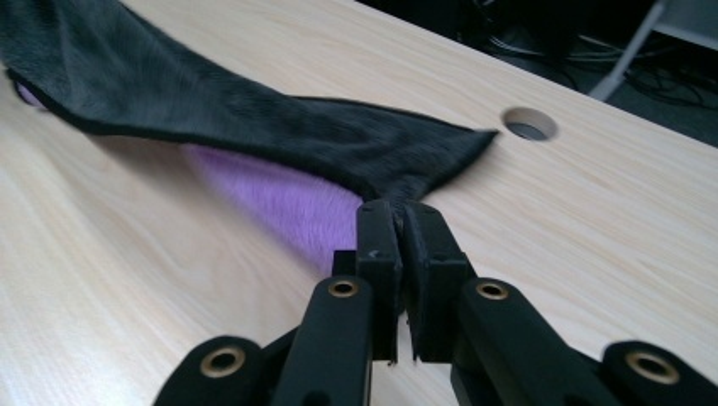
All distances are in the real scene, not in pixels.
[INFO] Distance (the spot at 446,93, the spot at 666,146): 8 inches
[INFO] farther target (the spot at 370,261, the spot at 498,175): the spot at 498,175
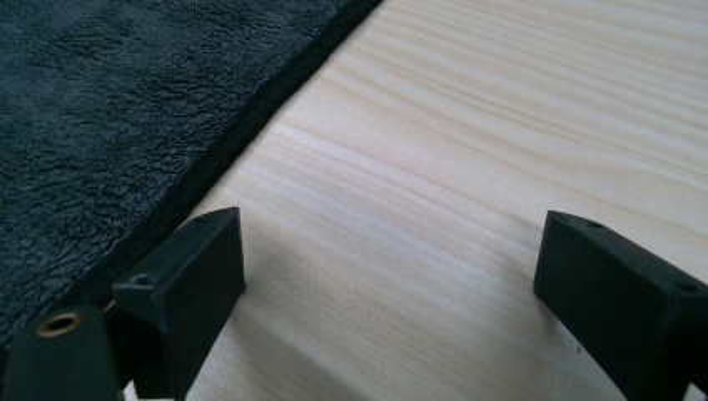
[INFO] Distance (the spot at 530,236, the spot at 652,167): 2 inches
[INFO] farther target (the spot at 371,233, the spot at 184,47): the spot at 184,47
